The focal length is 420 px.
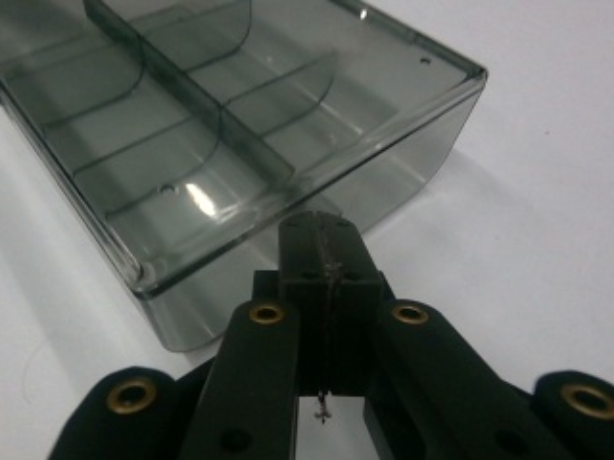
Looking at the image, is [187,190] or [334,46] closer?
[187,190]

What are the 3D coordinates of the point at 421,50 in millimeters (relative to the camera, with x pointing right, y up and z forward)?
(39, 61, 146)

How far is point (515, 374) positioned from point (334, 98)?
0.129 metres

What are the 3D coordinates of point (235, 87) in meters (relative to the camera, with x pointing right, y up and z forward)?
(-0.034, 0.068, 0.195)

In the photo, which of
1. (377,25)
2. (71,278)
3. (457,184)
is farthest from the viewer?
(457,184)

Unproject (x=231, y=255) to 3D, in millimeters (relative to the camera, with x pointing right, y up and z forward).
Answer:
(-17, -6, 91)

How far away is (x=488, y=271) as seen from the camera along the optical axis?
0.495 ft

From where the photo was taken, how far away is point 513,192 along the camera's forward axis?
17.5 cm

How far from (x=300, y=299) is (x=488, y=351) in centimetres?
8.5

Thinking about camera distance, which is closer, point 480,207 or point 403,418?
point 403,418

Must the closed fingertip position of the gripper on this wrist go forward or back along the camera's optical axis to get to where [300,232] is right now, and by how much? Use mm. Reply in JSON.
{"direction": "back", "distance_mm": 24}

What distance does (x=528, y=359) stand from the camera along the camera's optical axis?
13.3 centimetres

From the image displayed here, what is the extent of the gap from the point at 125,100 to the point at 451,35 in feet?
0.608

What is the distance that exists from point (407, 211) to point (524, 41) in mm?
161

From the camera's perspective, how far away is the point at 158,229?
14.4 centimetres

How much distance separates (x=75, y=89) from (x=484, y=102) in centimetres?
19.3

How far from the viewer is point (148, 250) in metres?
0.138

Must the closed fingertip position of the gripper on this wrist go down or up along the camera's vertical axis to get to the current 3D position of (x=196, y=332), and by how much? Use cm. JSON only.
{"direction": "down", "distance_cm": 2.0}

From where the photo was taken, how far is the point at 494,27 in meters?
0.258

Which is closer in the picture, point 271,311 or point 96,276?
point 271,311

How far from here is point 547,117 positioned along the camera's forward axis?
208 millimetres

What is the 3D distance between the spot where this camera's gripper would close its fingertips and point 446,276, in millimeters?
60

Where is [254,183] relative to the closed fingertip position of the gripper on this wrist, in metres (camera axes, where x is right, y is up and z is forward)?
(-0.020, 0.025, 0.048)

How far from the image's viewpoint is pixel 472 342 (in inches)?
5.28

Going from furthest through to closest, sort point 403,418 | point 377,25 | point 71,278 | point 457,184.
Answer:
point 457,184 → point 377,25 → point 71,278 → point 403,418

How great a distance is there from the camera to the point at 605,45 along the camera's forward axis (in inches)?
10.12

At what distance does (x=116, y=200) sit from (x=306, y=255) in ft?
0.327
